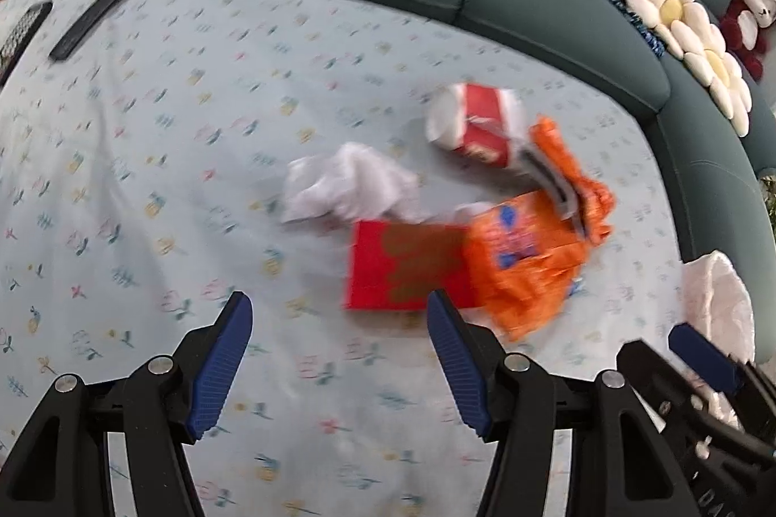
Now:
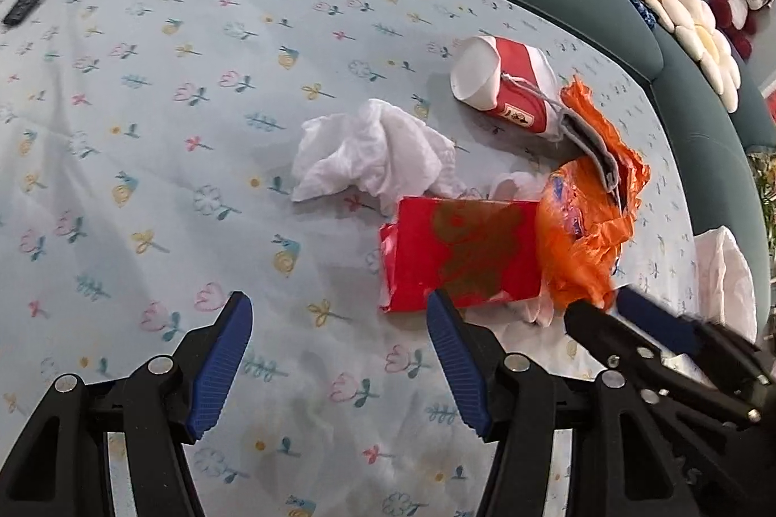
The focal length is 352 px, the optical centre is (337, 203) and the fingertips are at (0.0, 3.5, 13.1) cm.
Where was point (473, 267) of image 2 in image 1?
[415, 279]
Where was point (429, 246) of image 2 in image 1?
[379, 261]
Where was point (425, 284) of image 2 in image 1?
[375, 290]
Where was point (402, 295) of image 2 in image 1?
[357, 297]
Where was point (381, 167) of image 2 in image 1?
[350, 197]
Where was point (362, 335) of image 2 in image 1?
[328, 327]
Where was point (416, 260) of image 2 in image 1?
[368, 271]
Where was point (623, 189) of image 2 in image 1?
[582, 217]
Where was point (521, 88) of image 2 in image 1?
[485, 130]
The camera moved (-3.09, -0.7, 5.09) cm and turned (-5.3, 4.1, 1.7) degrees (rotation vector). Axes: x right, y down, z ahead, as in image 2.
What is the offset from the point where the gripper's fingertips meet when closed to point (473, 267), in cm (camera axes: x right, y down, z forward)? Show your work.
Same point in image 1: (415, 279)
Lens distortion: too large to triangulate
Depth ≈ 15.6 cm
Right of the camera ≈ 6.4 cm
Down from the camera ≈ 3.1 cm
From the fingertips = (right, down, depth) - fingertips = (6.4, 3.1, 15.6) - (0.0, 3.5, 13.1) = (6.4, -0.4, 2.5) cm
If I closed now, would that point be between the fingertips? no
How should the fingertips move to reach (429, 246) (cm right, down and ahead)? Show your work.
Same point in image 1: (379, 261)
Lens distortion: small
Corrected for the turn = (379, 261) rotated by (5.3, -4.1, -1.7) degrees = (354, 227)
Disparity in x = 354 - 429 = -75 px
Pixels from centre = 354 - 337 = 17 px
Depth = (focal length · move right - pixels from centre · move ahead) / disparity = (352 · (-3.09) - 17 · 5.09) / (-75) = (-1087.68 - 86.53) / (-75) = -1174.21 / (-75) = 15.7 cm
Right of the camera = (x - centre x) · depth / focal length = (429 - 337) · 15.7 / 352 = 4.1 cm
Down from the camera = (y - centre y) · depth / focal length = (246 - 203) · 15.7 / 352 = 1.9 cm
From the fingertips = (right, down, depth) - fingertips = (4.1, 1.9, 15.7) - (0.0, 3.5, 13.1) = (4.1, -1.6, 2.6) cm
If I closed now, would that point be between the fingertips? no
